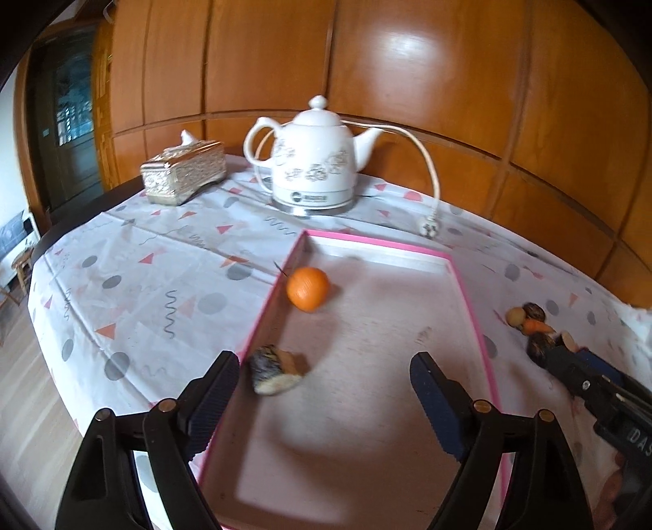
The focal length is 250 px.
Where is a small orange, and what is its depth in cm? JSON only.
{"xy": [309, 284], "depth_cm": 21.0}
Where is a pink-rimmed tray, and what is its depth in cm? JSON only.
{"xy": [342, 451], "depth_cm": 13.7}
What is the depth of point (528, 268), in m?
0.35
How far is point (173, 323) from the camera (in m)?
0.21
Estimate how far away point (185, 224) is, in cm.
35.3
